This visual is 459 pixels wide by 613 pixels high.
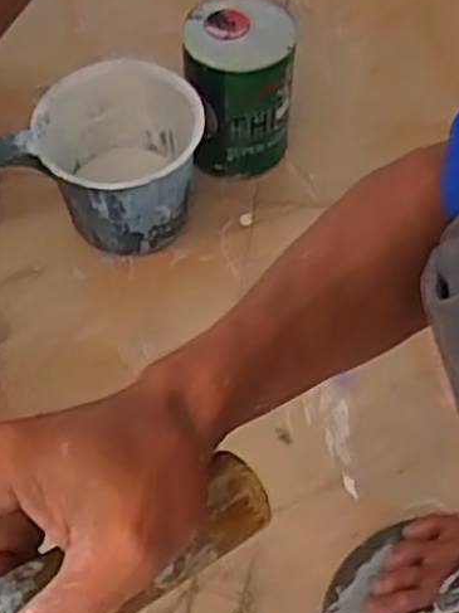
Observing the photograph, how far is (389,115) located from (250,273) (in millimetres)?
261

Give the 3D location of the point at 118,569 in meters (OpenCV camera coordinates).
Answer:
(-0.035, 0.084, 0.270)

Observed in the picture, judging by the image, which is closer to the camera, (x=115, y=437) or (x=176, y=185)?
(x=115, y=437)

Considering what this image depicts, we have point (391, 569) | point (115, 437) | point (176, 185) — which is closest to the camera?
point (115, 437)

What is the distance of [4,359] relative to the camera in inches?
28.61

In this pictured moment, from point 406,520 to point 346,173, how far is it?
36.0 cm

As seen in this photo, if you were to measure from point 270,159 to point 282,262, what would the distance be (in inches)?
17.25

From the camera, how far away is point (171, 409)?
31.2cm

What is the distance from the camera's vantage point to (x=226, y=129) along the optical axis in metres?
0.770

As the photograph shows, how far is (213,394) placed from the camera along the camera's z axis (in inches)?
12.92

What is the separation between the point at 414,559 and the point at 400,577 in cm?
1.7

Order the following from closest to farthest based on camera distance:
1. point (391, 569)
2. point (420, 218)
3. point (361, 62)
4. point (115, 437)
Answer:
point (115, 437) → point (420, 218) → point (391, 569) → point (361, 62)

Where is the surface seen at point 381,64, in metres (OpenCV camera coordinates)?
(0.166, -0.265, 0.961)

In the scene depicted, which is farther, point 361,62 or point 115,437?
point 361,62

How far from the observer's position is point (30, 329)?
74.4 centimetres

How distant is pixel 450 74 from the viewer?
970 mm

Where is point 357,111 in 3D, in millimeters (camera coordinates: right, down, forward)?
(133, -204, 914)

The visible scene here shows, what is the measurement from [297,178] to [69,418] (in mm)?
590

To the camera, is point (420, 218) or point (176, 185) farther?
point (176, 185)

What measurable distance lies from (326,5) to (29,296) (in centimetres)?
49.3

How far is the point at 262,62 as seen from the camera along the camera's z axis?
73.9 centimetres

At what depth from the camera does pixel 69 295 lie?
2.502 ft

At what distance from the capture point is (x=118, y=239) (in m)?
0.752
